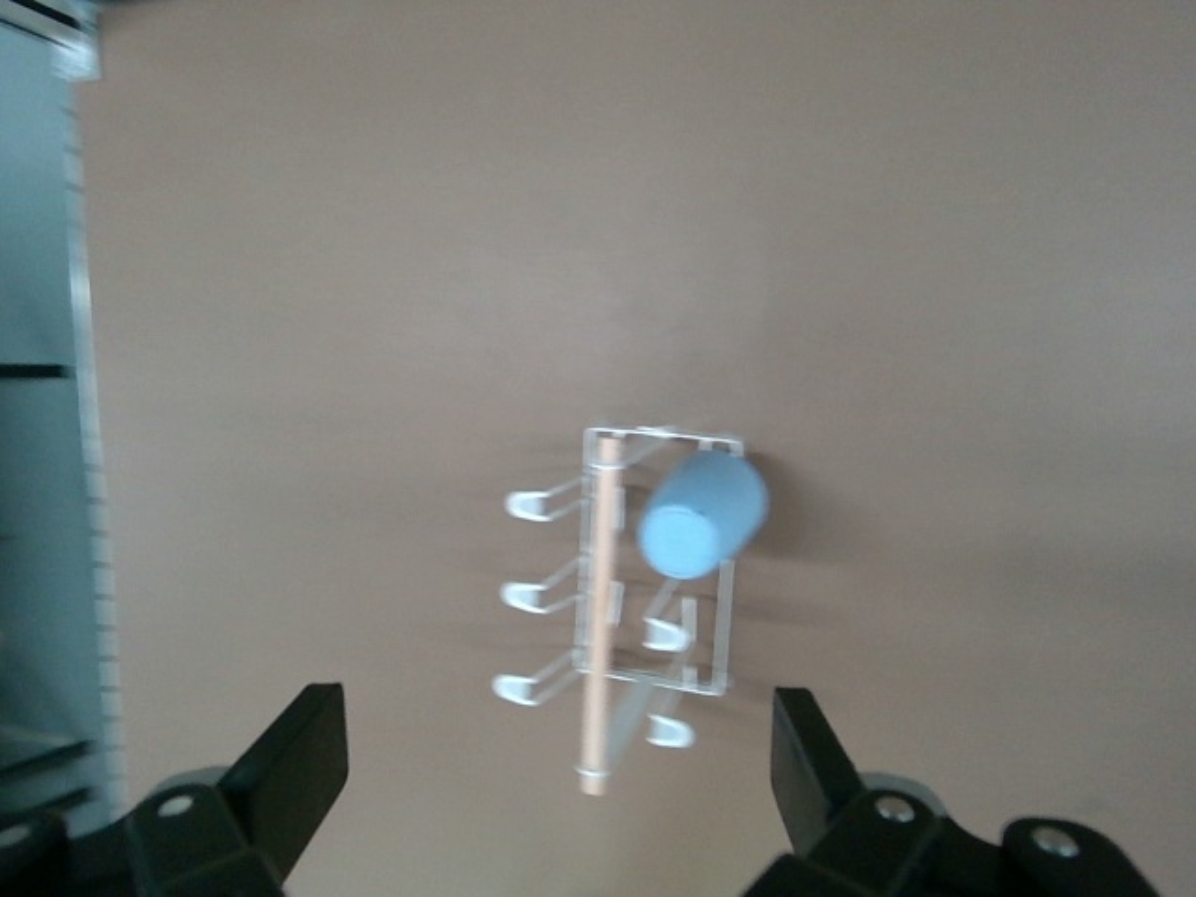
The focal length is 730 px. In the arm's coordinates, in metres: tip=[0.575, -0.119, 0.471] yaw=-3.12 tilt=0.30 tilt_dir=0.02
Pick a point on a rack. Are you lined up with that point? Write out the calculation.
Rack: pixel (602, 617)
Spot straight below the gripper: (745, 496)
Gap right in the picture ≈ -0.087 m
Gap up in the picture ≈ -0.074 m
Picture right, in the arm's axes = (cos(yaw), sin(yaw)) = (cos(-3.12), sin(-3.12)) = (-1.000, -0.022)
Picture up, in the arm's axes = (-sin(yaw), cos(yaw)) = (0.022, -1.000)
Move = gap right · picture right + gap up · picture up = -0.087 · (-1.000, -0.022) + (-0.074) · (0.022, -1.000) = (0.085, 0.076) m
New position = tip + move = (0.575, -0.119) + (0.085, 0.076) = (0.660, -0.043) m
Length of the move = √(0.085² + 0.076²) = 0.114 m
Lined up (within 0.02 m)? 0.114 ≥ 0.02, so no
